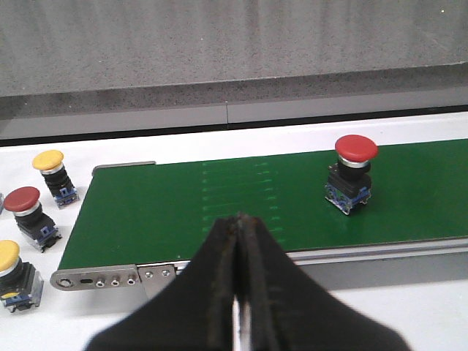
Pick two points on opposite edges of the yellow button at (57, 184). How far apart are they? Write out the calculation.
True span ~ 7.8 cm
Edges: (44, 152), (65, 205)
Span in pixels = sqrt((65 - 44)**2 + (205 - 152)**2) = 57 px
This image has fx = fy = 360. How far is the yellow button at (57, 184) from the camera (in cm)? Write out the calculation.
Depth = focal length * true span / span in pixels = 360 * 7.8 / 57 = 49.3 cm
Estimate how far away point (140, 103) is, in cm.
58.6
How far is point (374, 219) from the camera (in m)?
0.361
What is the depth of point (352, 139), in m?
0.351
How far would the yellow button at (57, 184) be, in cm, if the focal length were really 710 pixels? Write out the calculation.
Depth = focal length * true span / span in pixels = 710 * 7.8 / 57 = 97.2 cm
